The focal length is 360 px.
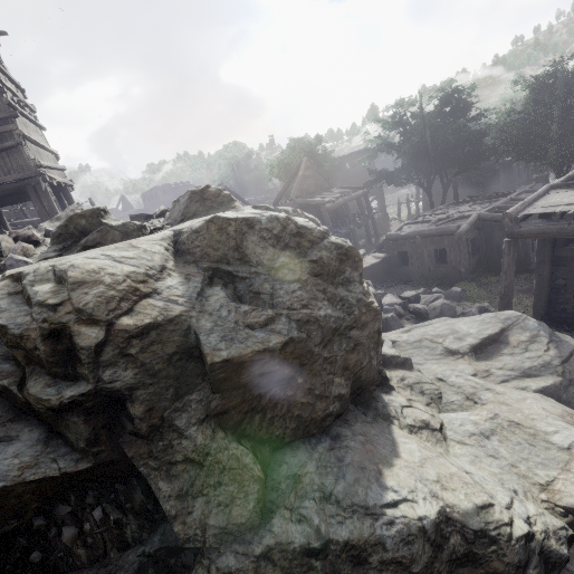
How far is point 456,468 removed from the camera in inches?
197

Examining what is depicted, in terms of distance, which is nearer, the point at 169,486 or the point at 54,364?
the point at 54,364

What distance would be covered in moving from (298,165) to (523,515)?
2975cm

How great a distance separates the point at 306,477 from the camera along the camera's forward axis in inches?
172

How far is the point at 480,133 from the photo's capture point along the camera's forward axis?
1321 inches

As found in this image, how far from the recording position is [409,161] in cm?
3572

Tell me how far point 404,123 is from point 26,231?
35155mm

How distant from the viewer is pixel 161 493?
156 inches

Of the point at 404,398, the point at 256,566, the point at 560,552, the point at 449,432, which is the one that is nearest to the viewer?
the point at 256,566

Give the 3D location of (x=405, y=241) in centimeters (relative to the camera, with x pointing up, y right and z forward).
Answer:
(262, 708, 2171)

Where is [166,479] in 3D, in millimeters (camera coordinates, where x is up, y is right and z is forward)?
(-2270, -1413, 4010)

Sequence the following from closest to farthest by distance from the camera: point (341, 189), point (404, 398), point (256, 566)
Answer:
1. point (256, 566)
2. point (404, 398)
3. point (341, 189)

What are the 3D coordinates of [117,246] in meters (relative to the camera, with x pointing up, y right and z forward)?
(0.53, -2.26, 4.78)

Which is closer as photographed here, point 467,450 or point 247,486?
point 247,486

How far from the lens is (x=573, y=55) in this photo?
1023 inches

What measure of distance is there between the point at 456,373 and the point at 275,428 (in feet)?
18.8

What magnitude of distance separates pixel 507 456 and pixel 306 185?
88.8ft

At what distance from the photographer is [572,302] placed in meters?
13.1

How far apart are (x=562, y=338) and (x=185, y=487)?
10.8m

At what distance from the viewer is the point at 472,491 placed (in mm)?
4415

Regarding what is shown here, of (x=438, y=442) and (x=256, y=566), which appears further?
(x=438, y=442)

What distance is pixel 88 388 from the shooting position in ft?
11.8

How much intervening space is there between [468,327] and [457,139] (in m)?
29.4
